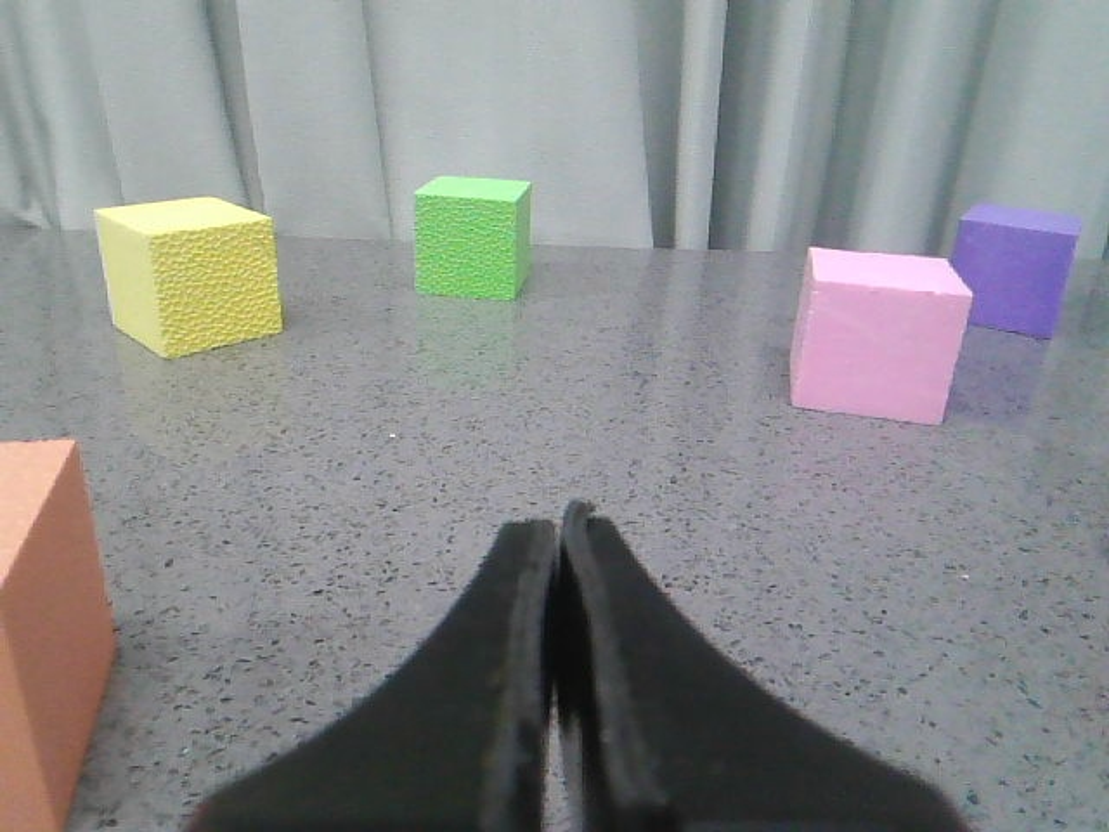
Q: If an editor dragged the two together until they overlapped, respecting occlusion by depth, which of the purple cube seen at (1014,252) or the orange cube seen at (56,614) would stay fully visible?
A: the orange cube
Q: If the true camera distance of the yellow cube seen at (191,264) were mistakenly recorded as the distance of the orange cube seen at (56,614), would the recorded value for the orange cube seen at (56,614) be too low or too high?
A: too high
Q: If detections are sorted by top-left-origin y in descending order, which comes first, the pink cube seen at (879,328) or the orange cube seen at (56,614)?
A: the orange cube
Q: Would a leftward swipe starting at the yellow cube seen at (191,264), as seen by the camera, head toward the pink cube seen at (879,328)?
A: no
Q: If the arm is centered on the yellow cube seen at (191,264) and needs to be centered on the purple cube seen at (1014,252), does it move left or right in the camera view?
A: right
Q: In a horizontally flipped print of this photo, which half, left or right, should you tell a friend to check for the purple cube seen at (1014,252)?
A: left
